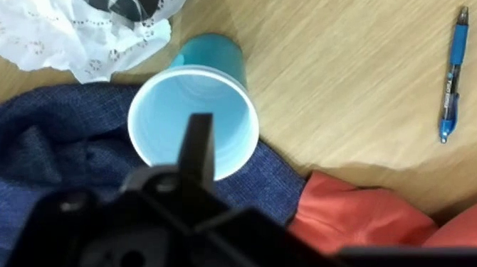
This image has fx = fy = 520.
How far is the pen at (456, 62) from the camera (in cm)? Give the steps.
True span ≈ 13.3 cm
Endpoints: (445, 142), (464, 6)
Apparent span = √((464 − 445)² + (142 − 6)²) = 137 px
Distance = focal length × true span ÷ apparent span = 520 × 13.3 ÷ 137 = 50.5 cm
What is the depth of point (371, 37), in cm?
47.6
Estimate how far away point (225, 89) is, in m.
0.451
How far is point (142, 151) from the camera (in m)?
0.390
